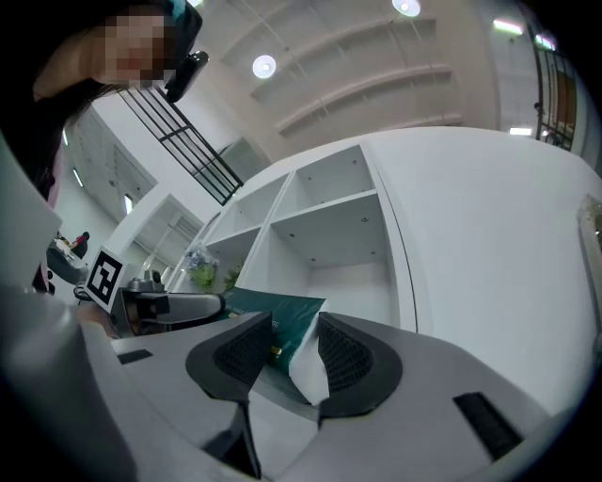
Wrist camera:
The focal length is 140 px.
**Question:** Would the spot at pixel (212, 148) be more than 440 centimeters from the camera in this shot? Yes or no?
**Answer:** no

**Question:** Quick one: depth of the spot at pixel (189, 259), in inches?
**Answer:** Close to 18.2 inches.

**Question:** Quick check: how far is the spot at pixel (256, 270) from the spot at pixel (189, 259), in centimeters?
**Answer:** 36.0 centimeters or so.

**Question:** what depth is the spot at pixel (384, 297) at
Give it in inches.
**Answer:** About 12.9 inches from the camera.

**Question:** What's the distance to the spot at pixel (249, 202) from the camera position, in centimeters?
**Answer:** About 75.6 centimeters.

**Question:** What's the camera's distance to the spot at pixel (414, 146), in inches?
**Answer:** Looks like 24.7 inches.

